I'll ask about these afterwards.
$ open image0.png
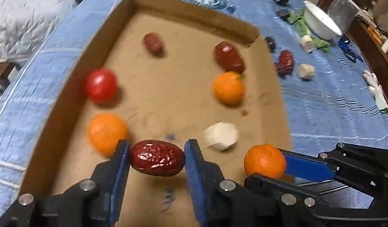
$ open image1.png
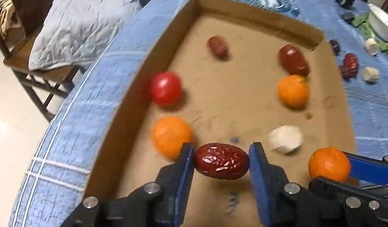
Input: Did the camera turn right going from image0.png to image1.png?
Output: No
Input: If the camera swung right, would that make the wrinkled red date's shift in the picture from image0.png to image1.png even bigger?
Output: No
